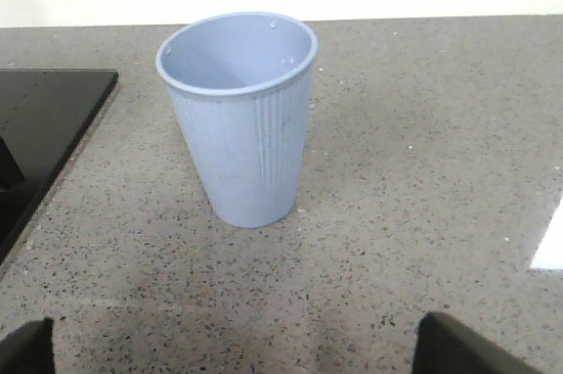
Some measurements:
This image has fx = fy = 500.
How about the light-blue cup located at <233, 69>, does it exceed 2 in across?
Yep.
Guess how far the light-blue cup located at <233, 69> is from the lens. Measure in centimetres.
~30.5 cm.
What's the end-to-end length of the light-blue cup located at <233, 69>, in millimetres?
~118 mm.
